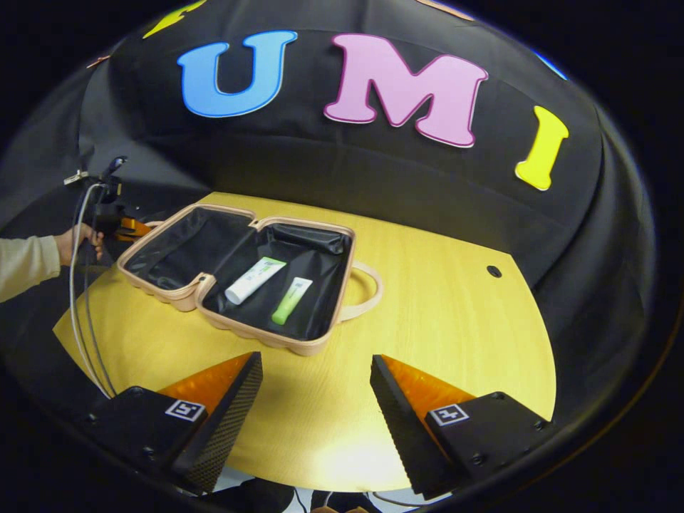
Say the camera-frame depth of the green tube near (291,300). 39.2 cm
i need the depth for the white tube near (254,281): 40.1 cm
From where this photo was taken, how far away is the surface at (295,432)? 21.5 cm
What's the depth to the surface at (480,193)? 53.5 cm
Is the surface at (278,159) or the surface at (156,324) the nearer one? the surface at (156,324)
